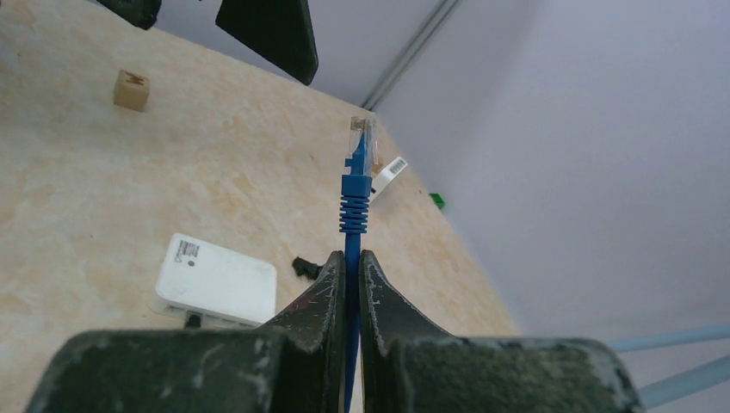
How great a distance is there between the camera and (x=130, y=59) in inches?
19.20

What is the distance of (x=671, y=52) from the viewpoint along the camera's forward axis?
57.9 cm

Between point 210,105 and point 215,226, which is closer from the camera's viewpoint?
point 215,226

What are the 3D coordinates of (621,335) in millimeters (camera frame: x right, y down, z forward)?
(418, 205, 600)

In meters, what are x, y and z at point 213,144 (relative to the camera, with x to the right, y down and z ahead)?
(-0.196, -0.083, 0.480)

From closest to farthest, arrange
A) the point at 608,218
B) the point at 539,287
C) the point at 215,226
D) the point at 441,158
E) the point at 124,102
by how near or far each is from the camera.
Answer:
the point at 215,226, the point at 124,102, the point at 608,218, the point at 539,287, the point at 441,158

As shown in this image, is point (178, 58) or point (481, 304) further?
point (481, 304)

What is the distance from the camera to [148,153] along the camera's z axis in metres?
0.403

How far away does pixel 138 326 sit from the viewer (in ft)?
0.933

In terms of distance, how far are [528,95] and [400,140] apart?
0.312 metres

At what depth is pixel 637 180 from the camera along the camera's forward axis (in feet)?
1.961

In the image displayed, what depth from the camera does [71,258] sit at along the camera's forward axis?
28.6cm

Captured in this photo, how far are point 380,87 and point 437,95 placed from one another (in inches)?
6.56

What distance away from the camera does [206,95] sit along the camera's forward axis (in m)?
0.544

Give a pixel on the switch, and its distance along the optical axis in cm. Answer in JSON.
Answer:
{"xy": [215, 280], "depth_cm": 32.6}

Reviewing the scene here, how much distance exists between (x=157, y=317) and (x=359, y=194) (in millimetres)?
249

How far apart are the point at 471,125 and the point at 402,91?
0.719ft

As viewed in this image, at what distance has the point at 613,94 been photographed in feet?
2.058

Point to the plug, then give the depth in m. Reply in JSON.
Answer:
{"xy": [360, 142], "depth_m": 0.136}
